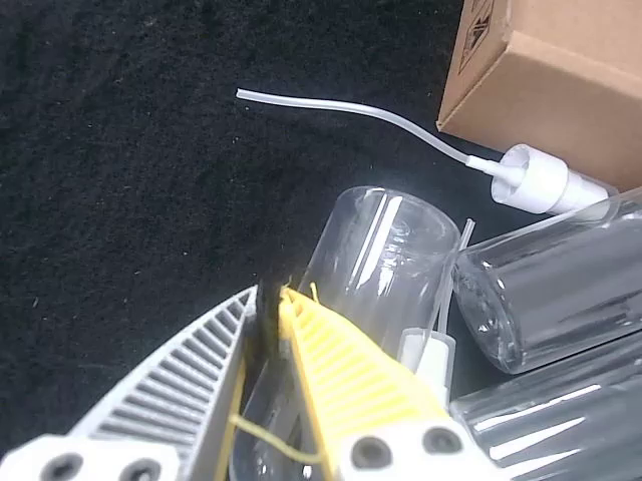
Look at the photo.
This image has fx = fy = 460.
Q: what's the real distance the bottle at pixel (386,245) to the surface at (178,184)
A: approximately 87 millimeters
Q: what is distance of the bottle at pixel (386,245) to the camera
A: approximately 148 millimeters
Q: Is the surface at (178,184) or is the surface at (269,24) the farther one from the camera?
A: the surface at (269,24)
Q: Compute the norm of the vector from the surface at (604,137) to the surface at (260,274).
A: approximately 134 millimeters
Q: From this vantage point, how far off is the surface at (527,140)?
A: approximately 175 millimeters
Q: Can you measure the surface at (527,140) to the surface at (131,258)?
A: approximately 156 millimeters
